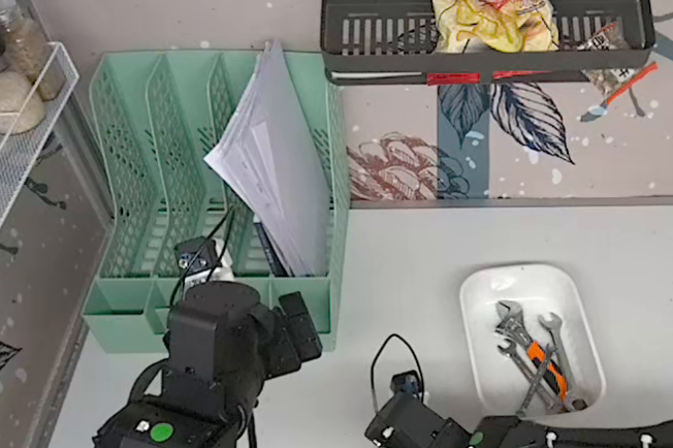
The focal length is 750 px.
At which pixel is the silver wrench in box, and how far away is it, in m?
(536, 377), 1.014 m
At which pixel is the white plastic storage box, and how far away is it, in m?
(535, 346), 1.039 m
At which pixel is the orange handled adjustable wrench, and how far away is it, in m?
(510, 321), 1.070 m
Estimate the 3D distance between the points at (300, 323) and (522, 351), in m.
0.423
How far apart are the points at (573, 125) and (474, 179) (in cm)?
18.3
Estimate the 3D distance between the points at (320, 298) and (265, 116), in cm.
25.7
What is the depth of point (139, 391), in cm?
57.9
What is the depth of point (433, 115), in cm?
117.1
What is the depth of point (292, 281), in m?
1.041
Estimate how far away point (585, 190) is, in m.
1.273
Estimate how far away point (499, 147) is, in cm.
122.3
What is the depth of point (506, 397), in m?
1.017
